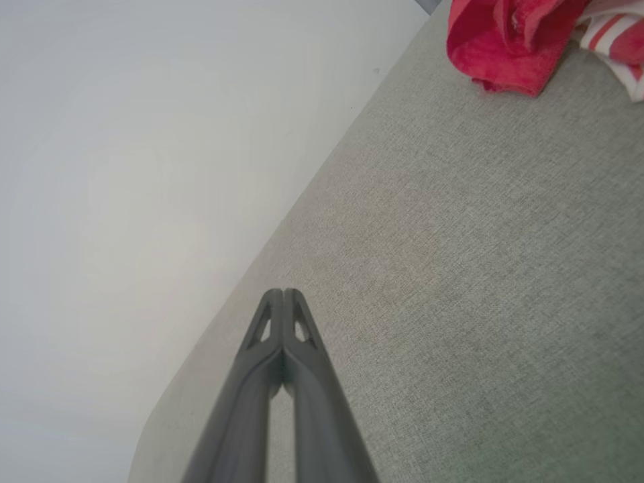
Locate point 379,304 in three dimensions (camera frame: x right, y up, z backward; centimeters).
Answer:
(3.5, -3.9, -21.0)

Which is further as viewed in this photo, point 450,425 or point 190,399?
point 190,399

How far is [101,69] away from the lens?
40.4 centimetres

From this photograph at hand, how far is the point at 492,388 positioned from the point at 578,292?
51 mm

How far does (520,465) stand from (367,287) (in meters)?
0.117

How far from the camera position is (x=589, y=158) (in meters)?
0.151

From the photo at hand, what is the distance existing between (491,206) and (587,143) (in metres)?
0.045

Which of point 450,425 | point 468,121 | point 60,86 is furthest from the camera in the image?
point 60,86

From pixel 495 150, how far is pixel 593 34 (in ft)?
0.205

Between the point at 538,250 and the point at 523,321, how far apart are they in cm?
3.1

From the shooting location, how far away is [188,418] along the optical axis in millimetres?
396

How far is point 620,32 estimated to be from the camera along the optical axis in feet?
0.484

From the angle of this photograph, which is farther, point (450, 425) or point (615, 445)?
point (450, 425)

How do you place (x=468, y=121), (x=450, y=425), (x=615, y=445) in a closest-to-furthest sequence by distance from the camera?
(x=615, y=445) < (x=450, y=425) < (x=468, y=121)

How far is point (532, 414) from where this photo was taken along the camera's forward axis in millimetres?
132

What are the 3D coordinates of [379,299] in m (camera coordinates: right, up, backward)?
(0.035, -0.037, -0.211)

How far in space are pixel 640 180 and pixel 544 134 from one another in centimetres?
4.9

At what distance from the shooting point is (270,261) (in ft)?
1.280

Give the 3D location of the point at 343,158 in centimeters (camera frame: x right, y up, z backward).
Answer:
(2.2, 8.6, -35.0)

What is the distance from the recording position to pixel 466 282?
6.76 inches

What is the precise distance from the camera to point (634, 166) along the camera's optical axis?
13.7 cm

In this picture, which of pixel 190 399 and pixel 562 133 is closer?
pixel 562 133

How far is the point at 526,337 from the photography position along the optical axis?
0.143 m
